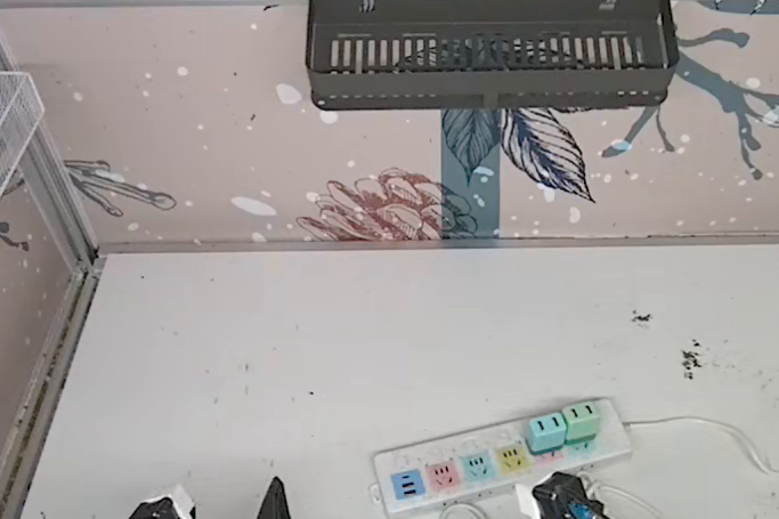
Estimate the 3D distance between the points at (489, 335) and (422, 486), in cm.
26.3
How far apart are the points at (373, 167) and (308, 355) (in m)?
0.284
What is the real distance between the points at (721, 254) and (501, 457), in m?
0.522
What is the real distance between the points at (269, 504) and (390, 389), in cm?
34.5
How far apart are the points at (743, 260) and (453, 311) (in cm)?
44.2
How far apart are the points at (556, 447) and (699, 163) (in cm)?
49.1
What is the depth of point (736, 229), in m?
1.268
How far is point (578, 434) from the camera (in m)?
0.967
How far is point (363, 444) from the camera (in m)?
0.996
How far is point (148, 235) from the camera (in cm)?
126.7
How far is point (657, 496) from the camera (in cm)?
96.8
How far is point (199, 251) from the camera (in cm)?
127.0
